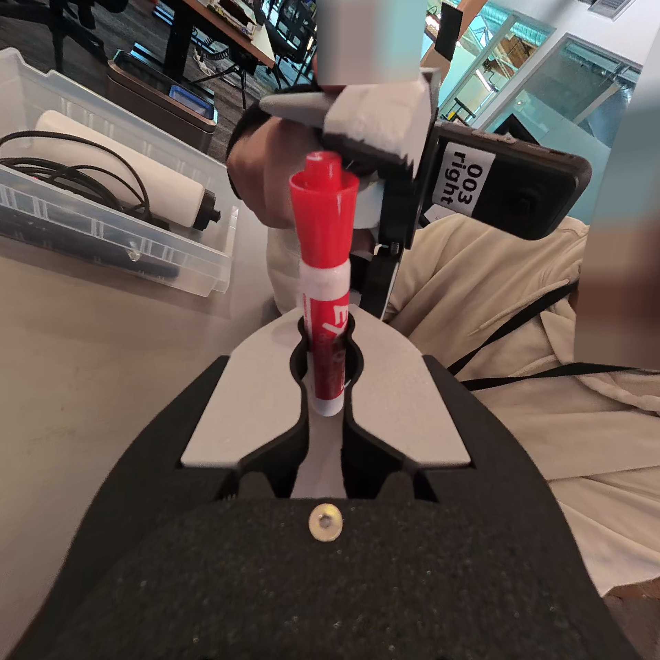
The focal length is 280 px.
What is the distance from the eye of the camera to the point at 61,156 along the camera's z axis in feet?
1.15

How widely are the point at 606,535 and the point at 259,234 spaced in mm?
652

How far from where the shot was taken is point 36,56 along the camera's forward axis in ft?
4.68

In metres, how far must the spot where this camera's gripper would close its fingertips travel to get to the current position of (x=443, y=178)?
0.12

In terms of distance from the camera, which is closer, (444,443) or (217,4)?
(444,443)

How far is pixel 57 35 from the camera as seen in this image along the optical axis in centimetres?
137.8

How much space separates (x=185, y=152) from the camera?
1.410 ft

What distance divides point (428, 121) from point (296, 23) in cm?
494.0

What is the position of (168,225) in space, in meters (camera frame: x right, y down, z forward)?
(-0.257, -0.167, 0.442)

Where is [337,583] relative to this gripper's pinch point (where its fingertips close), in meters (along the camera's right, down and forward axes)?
(0.002, 0.048, -0.101)

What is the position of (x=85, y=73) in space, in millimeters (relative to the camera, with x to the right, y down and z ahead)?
(-1387, -1455, 1570)

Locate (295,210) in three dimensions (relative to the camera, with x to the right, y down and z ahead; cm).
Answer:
(-0.9, -3.1, 7.3)

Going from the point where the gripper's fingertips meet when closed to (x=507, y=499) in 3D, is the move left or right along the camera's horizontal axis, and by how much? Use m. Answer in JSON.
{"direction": "right", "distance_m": 0.037}

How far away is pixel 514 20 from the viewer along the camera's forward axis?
3.84 m

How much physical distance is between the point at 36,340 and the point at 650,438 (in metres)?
0.61

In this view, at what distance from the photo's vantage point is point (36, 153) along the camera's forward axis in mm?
344

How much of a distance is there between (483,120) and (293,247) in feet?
17.19

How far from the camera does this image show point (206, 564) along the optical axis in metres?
0.04

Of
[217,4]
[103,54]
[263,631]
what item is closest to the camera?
[263,631]

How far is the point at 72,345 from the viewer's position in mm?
289

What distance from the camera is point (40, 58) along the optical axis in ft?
4.71

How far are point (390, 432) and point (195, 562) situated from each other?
46mm

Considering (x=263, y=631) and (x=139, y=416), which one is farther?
(x=139, y=416)

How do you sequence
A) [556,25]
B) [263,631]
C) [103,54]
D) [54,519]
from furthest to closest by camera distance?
[556,25] > [103,54] > [54,519] > [263,631]

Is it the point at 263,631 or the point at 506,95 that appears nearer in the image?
the point at 263,631

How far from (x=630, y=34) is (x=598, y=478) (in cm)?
496.9

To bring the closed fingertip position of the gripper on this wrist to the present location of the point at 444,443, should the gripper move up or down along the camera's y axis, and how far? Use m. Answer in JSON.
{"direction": "down", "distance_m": 0.037}
